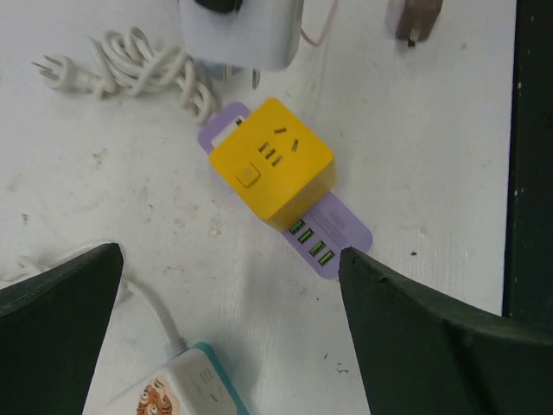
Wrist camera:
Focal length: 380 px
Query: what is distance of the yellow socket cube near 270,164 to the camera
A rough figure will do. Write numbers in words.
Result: twenty-three centimetres
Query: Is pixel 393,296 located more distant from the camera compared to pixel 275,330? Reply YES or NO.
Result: NO
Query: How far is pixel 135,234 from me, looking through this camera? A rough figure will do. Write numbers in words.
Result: thirty-three centimetres
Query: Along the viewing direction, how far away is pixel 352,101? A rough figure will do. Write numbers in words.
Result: thirty-three centimetres
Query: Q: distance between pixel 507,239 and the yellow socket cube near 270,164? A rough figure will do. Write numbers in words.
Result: twenty centimetres
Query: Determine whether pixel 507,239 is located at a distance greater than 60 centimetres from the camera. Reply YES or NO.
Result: NO
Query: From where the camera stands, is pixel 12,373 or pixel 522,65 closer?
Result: pixel 12,373
